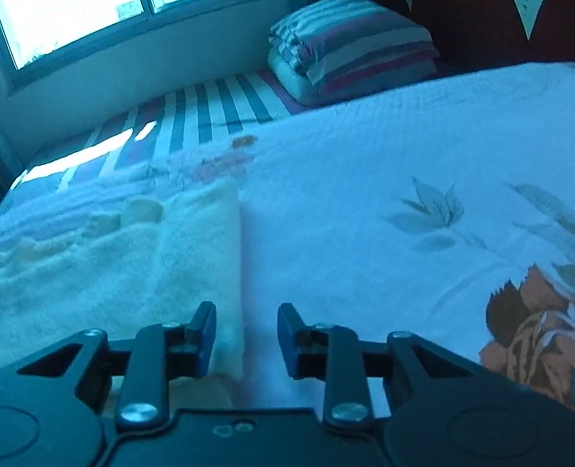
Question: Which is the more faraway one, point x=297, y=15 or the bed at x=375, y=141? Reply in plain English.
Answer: My answer is point x=297, y=15.

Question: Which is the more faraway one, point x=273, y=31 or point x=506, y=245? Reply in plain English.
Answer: My answer is point x=273, y=31.

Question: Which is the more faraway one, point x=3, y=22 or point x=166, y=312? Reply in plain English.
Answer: My answer is point x=3, y=22.

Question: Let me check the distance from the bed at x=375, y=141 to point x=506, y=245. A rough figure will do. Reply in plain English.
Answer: The distance is about 15 cm.

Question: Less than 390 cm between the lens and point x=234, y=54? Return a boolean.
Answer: true

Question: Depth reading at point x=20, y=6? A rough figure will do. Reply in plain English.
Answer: It's 121 cm away.

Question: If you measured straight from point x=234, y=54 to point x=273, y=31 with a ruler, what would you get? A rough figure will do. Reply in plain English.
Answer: My estimate is 30 cm.

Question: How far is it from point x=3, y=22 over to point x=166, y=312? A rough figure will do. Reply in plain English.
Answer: They're about 208 cm apart.

